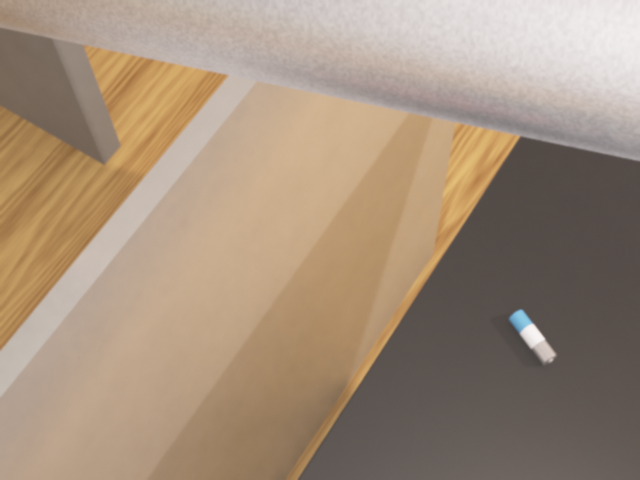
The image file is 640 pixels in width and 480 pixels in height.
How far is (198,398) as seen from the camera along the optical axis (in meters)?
0.95

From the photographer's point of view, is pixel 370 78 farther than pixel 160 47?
No

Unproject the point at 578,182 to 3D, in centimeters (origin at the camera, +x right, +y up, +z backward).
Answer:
(24.6, 5.5, -94.3)

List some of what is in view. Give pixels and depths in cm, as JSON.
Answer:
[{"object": "battery", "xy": [532, 337], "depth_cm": 85.7}]

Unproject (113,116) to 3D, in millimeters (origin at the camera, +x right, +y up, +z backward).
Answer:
(-387, 232, -1861)

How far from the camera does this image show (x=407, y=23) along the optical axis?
0.27 metres

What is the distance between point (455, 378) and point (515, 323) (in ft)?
0.24

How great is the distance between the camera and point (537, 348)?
854 millimetres

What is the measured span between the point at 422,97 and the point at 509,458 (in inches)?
23.58

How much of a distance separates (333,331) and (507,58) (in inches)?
42.44

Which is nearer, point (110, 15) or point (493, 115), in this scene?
point (493, 115)

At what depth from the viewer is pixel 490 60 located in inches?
10.30

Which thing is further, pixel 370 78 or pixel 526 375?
pixel 526 375

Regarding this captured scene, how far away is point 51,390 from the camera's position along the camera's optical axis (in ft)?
2.18

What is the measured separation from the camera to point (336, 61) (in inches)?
11.15

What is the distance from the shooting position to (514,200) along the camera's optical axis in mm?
936

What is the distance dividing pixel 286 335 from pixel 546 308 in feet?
1.12

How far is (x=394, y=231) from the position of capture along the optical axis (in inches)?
53.24
